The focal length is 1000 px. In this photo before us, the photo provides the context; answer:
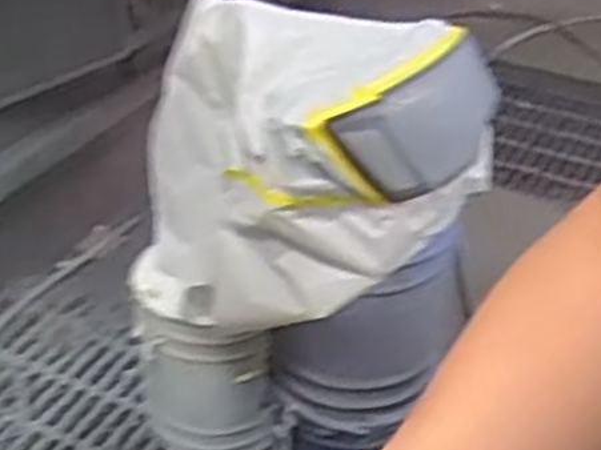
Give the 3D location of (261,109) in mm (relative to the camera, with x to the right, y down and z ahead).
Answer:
(-46, -139, 1224)

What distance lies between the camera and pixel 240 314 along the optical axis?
1.335 metres

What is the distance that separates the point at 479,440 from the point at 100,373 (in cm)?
177.7

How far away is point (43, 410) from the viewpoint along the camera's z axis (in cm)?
201.4

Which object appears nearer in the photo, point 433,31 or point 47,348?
point 433,31

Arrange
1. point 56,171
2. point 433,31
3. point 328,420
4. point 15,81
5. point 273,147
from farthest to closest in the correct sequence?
point 56,171 → point 15,81 → point 328,420 → point 433,31 → point 273,147

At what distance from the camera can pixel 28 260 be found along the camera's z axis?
7.413ft

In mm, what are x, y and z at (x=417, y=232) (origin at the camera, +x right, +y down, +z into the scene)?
(147, 9, 1251)

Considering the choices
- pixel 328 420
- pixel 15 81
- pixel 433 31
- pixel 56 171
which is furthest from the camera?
pixel 56 171

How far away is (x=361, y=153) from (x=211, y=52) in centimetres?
26.7

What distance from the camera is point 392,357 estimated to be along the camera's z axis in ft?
4.650

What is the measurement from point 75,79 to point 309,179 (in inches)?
45.22

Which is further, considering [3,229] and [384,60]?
[3,229]

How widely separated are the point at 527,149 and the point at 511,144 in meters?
0.045

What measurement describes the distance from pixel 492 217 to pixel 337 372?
119.6cm

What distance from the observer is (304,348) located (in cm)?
140.1

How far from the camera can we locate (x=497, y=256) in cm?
248.3

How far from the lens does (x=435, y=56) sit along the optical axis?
1245 mm

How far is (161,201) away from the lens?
1372 millimetres

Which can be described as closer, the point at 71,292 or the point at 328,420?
the point at 328,420

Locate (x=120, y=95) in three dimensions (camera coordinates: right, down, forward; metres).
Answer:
(-0.407, -0.294, 2.315)

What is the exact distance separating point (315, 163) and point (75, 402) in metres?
1.082

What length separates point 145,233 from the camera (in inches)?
100.98
